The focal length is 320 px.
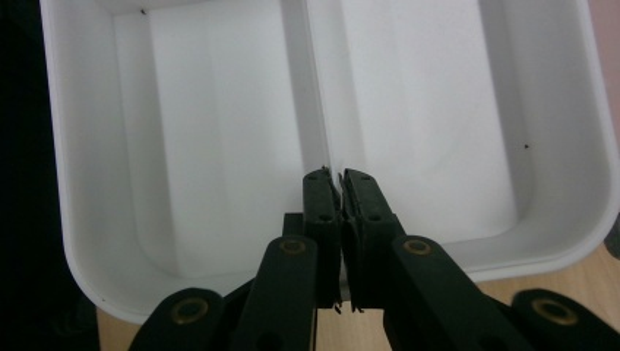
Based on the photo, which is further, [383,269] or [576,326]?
[383,269]

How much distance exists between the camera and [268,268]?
6.5 centimetres

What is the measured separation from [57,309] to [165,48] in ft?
0.848

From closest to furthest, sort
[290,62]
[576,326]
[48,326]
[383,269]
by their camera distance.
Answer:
[576,326] < [383,269] < [290,62] < [48,326]

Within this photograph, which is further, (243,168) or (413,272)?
(243,168)

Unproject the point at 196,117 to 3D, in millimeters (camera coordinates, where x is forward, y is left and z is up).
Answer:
(178, 63, 32)

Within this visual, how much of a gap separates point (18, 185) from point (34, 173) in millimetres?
16

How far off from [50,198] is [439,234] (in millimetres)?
323

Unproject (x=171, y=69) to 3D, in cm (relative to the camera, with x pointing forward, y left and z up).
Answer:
(17.9, 7.8, 6.0)

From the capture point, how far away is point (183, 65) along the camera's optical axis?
179mm

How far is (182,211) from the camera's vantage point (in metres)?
0.176

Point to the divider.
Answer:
(312,81)

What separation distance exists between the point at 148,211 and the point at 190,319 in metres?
0.141

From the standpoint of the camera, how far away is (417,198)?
0.566 ft

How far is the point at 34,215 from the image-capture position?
0.912 feet

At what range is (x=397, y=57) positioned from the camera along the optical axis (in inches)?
7.00

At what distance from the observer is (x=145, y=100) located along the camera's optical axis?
17.8 centimetres

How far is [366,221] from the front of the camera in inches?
3.04
